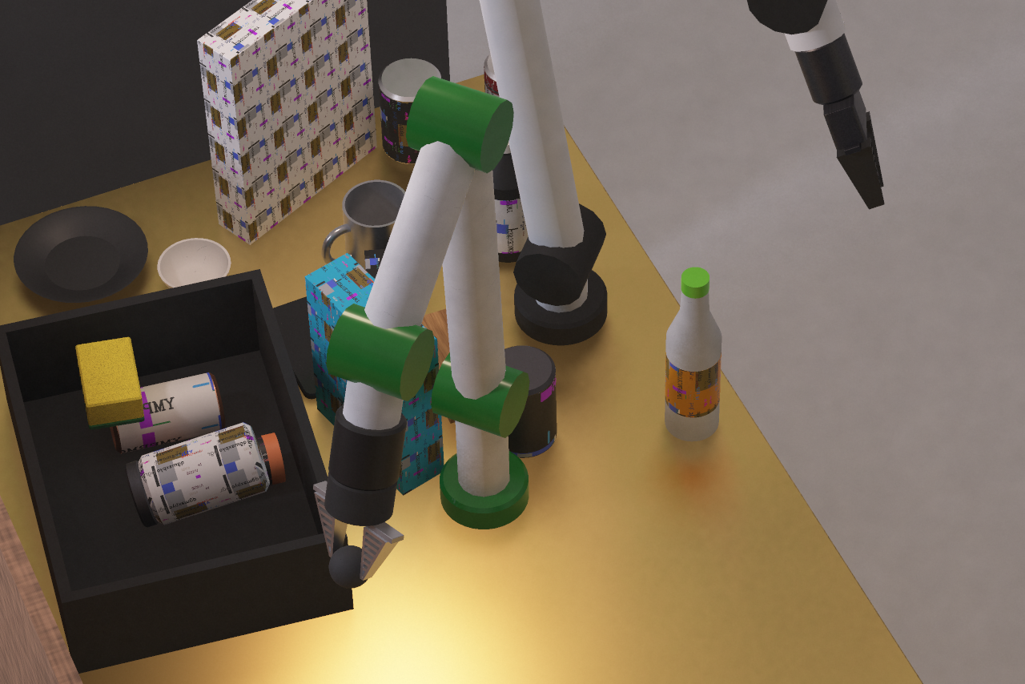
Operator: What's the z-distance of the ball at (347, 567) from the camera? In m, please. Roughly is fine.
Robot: approx. 3.5 m
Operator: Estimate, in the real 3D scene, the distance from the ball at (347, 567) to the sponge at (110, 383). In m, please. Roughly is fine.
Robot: approx. 0.5 m
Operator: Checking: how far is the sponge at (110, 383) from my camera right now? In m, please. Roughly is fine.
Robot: approx. 3.8 m
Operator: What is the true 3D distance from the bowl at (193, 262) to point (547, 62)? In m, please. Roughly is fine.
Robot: approx. 0.6 m
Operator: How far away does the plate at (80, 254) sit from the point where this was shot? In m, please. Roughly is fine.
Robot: approx. 4.1 m
